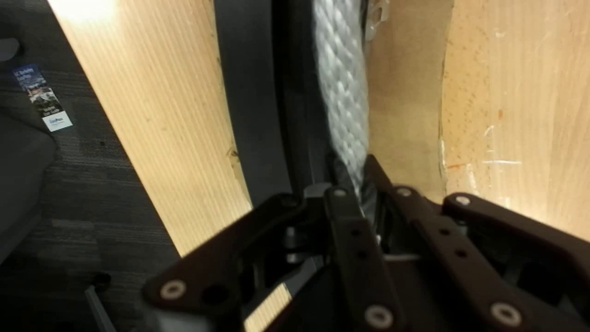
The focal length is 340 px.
- measured depth of the spot at pixel (74, 181): 1236 mm.
- measured depth of the spot at pixel (344, 74): 143 mm.
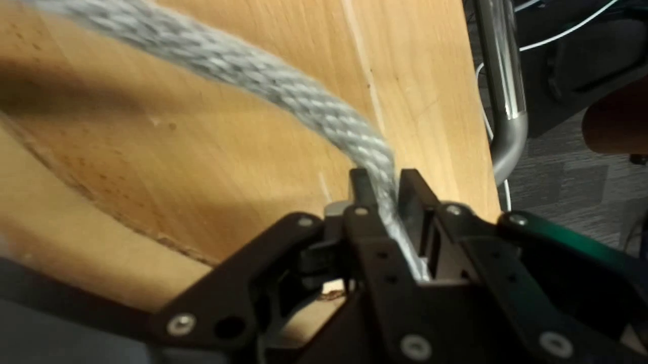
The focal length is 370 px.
- measured depth of the spot at pixel (133, 185): 179 mm.
- measured depth of the spot at pixel (473, 84): 241 mm.
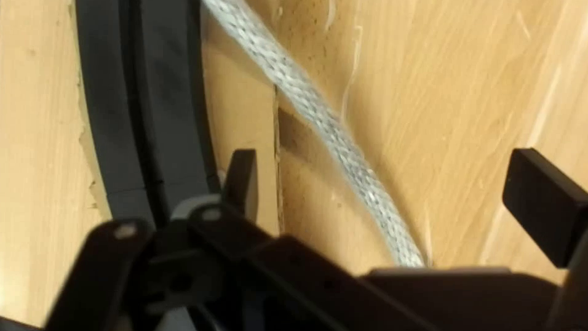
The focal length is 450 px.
- measured depth of the spot at pixel (147, 157): 262 mm.
- measured depth of the spot at pixel (27, 211): 374 mm.
